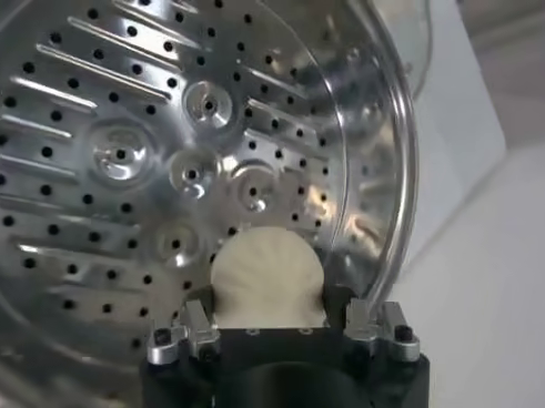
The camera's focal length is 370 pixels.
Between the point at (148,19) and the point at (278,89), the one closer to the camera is the point at (148,19).
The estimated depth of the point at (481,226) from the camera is 23 inches.
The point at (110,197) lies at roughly 9 inches from the camera.
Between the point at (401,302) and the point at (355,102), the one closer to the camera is the point at (355,102).
